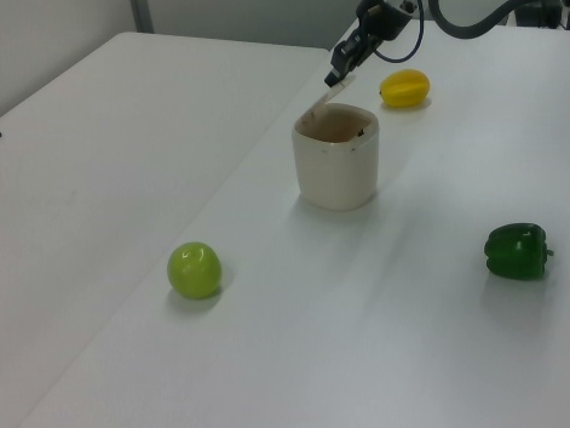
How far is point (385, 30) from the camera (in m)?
1.069
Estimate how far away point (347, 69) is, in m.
1.142
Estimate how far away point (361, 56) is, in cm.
111.7
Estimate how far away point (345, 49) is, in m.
1.082
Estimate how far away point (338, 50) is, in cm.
108.3
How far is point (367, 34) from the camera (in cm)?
107.6
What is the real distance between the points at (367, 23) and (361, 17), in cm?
1.4
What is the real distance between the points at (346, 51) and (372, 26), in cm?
5.1
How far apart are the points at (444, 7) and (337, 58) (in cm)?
23.1
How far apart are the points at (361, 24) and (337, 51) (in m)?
0.052
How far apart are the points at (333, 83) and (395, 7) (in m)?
0.168
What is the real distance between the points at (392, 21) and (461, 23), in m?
0.164
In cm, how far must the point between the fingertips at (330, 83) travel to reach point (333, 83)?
2.0
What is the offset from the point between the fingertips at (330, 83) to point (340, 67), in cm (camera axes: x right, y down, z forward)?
1.4, -1.4, -5.7
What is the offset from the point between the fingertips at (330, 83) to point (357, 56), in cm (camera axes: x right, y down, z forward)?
3.9, -2.9, -6.3
